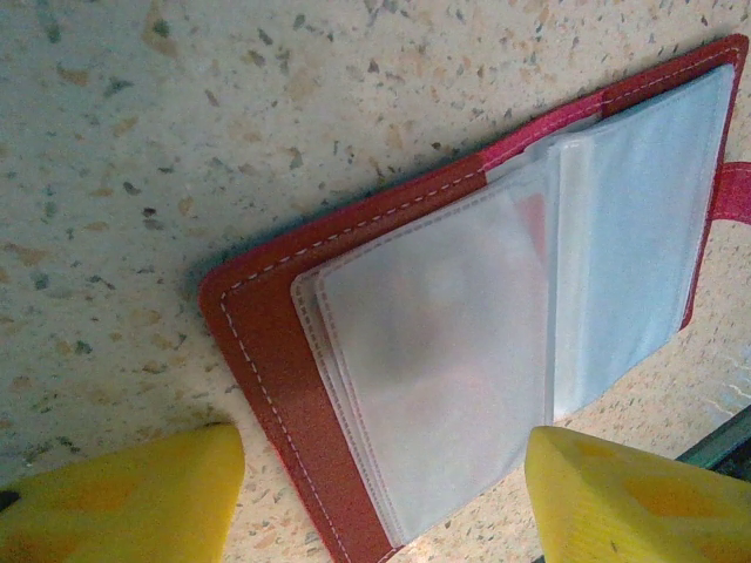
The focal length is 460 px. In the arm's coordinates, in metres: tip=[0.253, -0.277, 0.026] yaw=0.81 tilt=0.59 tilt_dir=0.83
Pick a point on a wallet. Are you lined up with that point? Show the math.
Wallet: at (441, 317)
Going straight down, the gripper lands at: (363, 427)
Offset right in the image ≈ 0.018 m
Offset up in the image ≈ 0.021 m
Image right, in the arm's axes = (cos(yaw), sin(yaw)) = (cos(0.81), sin(0.81)) = (0.689, 0.724)
Image up, in the arm's axes = (-sin(yaw), cos(yaw)) = (-0.724, 0.689)
Move = offset right · image right + offset up · image up = 0.018 · (0.689, 0.724) + 0.021 · (-0.724, 0.689) = (-0.003, 0.028) m
Goal = tip + move = (0.253, -0.277) + (-0.003, 0.028) = (0.250, -0.249) m
Distance to move = √((-0.003)² + 0.028²) = 0.028 m
Lined up (within 0.02 m)? 0.028 ≥ 0.02, so no
